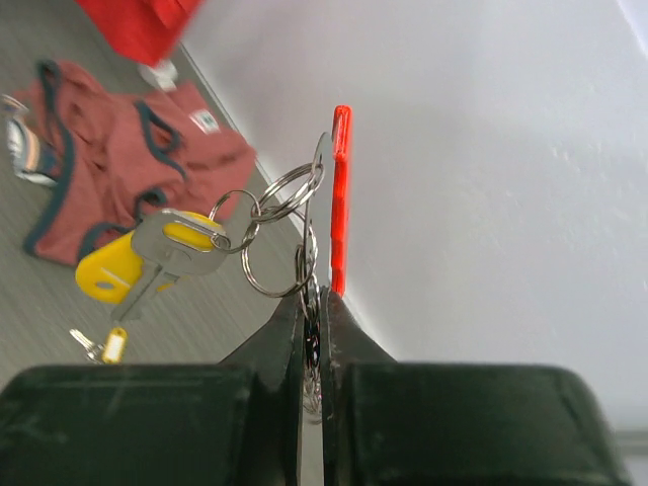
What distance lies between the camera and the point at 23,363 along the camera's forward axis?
44.9cm

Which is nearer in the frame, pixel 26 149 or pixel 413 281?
pixel 26 149

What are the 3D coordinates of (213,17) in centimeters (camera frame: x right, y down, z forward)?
(-19.9, -43.5, 74.6)

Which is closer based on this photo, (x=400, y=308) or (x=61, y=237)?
(x=61, y=237)

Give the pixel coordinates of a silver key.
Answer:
(178, 243)

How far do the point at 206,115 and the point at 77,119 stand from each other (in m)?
0.20

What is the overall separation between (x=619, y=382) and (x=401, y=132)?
19.84 inches

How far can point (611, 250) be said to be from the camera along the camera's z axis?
532 mm

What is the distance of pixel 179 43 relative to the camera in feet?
2.62

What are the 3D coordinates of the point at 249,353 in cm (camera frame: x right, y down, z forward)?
(-1.5, 2.2, 8.4)

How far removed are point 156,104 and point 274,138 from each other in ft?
0.73

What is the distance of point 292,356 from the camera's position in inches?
3.31

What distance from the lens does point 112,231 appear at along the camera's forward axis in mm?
551

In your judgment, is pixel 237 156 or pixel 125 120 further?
pixel 237 156

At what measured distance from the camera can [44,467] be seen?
0.097 feet

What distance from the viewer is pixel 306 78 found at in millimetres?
688

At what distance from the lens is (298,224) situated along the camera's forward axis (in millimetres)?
814

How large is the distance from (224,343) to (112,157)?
0.32 meters
